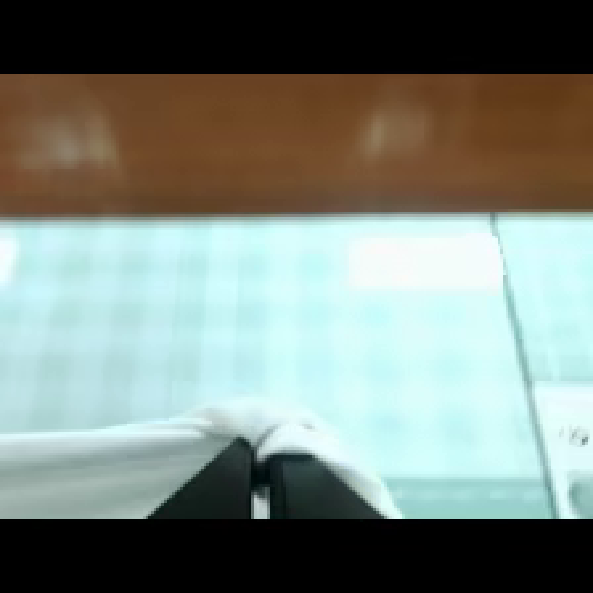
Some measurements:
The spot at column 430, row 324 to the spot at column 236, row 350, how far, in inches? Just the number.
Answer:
9.8
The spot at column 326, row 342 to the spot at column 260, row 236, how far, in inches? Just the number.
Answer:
7.6
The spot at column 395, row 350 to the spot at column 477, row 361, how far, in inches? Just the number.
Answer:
3.9
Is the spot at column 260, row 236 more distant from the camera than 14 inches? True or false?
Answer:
true
